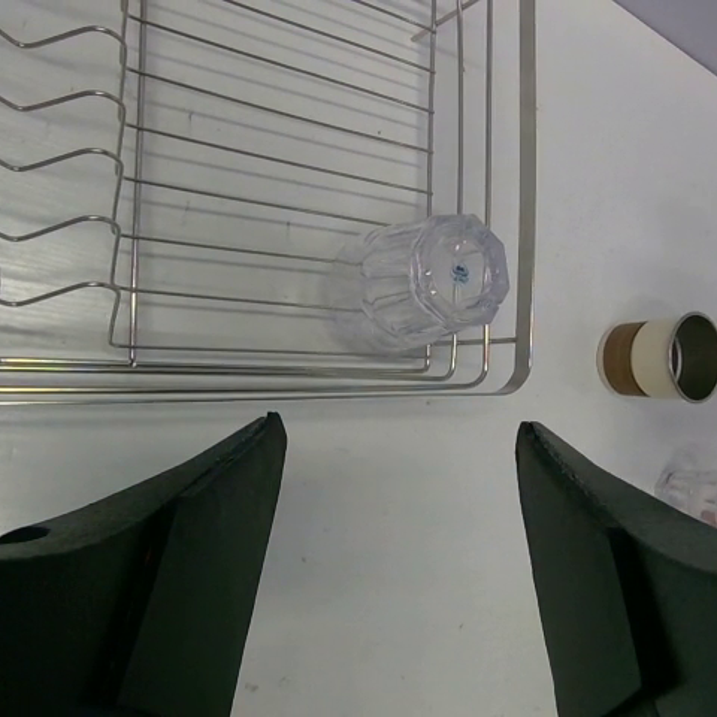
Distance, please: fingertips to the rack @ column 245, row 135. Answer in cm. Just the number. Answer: 30.0
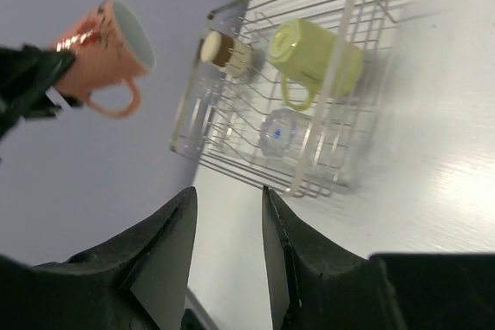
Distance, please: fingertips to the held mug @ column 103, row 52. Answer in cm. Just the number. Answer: 25.3
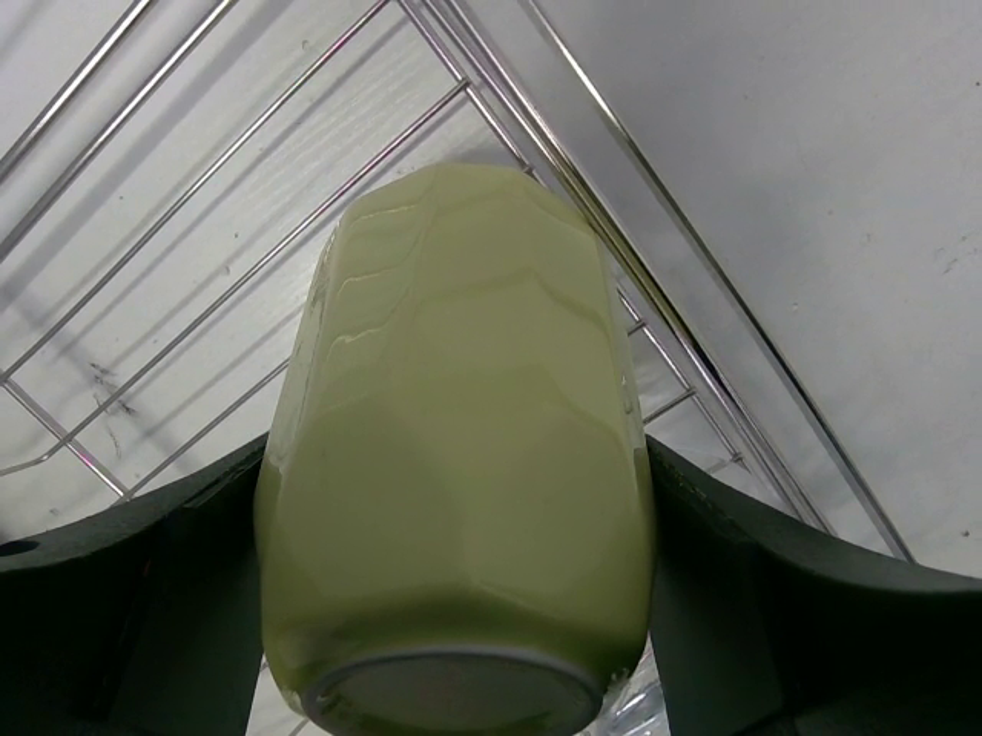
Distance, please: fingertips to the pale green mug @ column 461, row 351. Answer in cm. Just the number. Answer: 5.0
